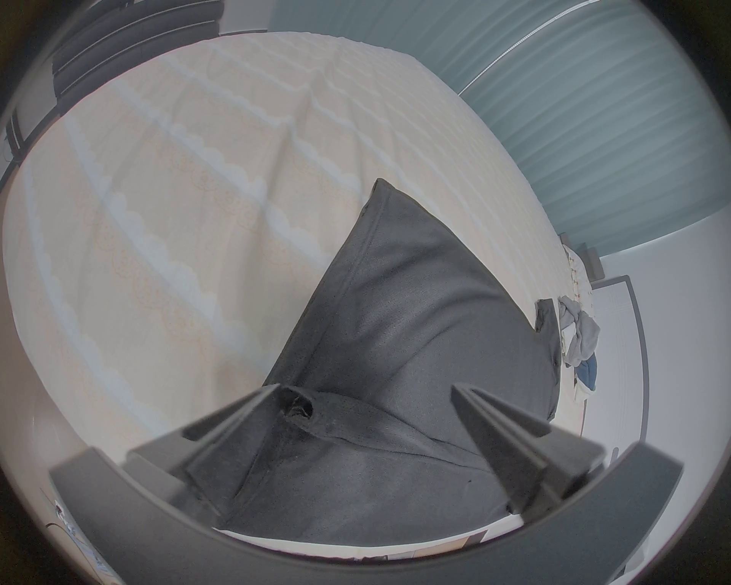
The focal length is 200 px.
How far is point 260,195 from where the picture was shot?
0.13 m

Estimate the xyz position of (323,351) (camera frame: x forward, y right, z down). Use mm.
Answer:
(119, -25, 37)

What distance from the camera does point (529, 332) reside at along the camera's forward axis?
0.940 ft

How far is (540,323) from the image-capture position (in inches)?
12.88

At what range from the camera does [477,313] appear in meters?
0.21

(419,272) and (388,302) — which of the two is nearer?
(388,302)

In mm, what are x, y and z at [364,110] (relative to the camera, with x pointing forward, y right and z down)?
(219, 1, -259)

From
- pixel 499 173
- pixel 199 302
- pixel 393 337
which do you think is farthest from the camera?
pixel 499 173

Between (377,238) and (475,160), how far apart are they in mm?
427

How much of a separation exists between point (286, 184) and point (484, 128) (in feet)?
3.48

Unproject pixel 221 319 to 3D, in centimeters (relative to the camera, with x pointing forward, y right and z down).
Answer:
(10.0, -8.3, 1.6)

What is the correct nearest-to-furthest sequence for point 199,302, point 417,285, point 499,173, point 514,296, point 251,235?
point 199,302, point 251,235, point 417,285, point 514,296, point 499,173

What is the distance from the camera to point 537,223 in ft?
1.93

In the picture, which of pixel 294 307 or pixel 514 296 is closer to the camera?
pixel 294 307

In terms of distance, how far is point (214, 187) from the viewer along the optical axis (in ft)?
0.36

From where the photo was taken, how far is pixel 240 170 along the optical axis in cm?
12.2

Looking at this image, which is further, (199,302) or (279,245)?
(279,245)

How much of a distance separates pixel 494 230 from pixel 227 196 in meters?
0.39

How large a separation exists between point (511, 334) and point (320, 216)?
0.977ft

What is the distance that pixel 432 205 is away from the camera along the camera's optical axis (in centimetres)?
22.6

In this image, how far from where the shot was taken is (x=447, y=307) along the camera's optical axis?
182 millimetres

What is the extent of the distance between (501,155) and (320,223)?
0.91m

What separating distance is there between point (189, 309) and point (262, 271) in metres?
0.05
